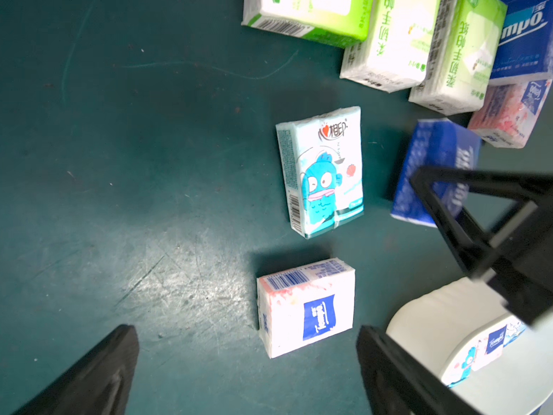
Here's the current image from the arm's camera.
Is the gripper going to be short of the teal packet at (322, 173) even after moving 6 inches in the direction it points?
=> no
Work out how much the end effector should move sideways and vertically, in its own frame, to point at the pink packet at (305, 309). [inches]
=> right 1.6 inches, then down 2.0 inches
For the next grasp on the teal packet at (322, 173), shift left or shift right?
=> right
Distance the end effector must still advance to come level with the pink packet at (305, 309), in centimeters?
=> 5.8 centimeters
